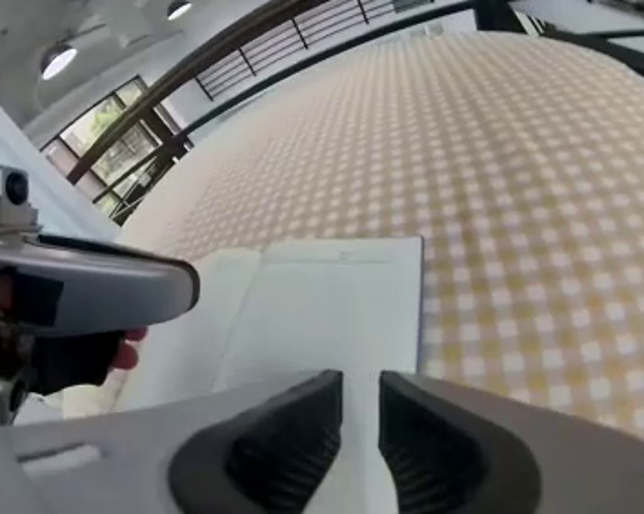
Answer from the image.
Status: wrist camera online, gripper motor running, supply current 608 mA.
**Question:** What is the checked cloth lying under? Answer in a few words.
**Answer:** the open notebook

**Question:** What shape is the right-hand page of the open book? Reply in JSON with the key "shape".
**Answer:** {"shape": "rectangle"}

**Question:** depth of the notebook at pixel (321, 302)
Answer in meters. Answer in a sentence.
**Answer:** The distance from the camera to the notebook at pixel (321, 302) is 0.226 m.

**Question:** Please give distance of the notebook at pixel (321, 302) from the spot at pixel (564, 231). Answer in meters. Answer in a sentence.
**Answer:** The distance of the notebook at pixel (321, 302) from the spot at pixel (564, 231) is about 0.200 m.

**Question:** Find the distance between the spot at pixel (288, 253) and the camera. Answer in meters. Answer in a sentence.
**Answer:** The estimated depth of the spot at pixel (288, 253) from the camera is 0.278 m.

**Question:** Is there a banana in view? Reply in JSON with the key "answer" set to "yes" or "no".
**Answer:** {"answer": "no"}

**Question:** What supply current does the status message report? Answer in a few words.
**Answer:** 608 mA

